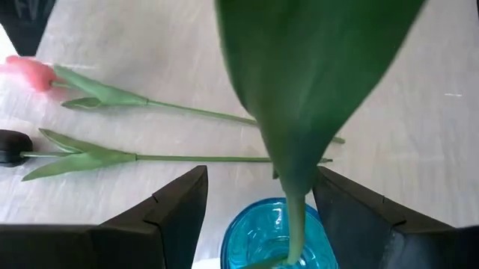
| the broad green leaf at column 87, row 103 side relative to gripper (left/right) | left |
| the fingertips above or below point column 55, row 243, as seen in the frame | above |
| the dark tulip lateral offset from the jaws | left: 23.1 cm |
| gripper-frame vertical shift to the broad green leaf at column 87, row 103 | up: 0.3 cm |
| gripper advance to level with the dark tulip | 12.2 cm |
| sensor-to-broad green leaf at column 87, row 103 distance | 24.6 cm |
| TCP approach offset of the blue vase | 6.4 cm |
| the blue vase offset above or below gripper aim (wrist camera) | down: 8.7 cm |
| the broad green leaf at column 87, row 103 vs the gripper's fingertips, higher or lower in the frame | higher |
